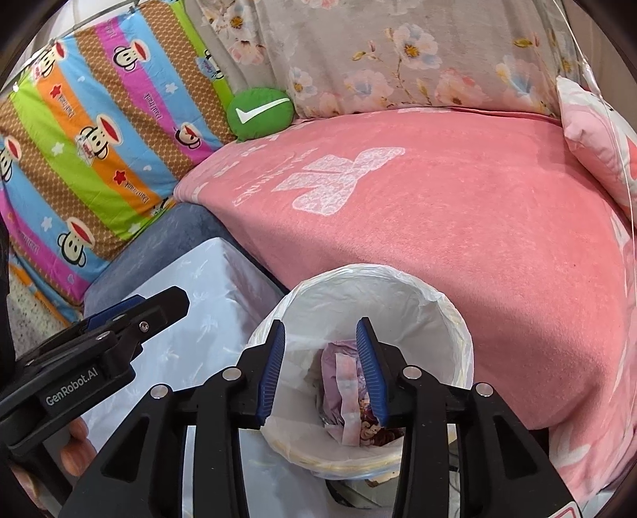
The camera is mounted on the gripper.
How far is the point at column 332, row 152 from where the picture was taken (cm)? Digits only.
59.2
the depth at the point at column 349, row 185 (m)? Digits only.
0.437
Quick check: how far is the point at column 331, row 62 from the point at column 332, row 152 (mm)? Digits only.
520
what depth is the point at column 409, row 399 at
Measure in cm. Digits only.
7.0
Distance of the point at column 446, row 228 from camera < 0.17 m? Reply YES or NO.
NO
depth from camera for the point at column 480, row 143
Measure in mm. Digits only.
401
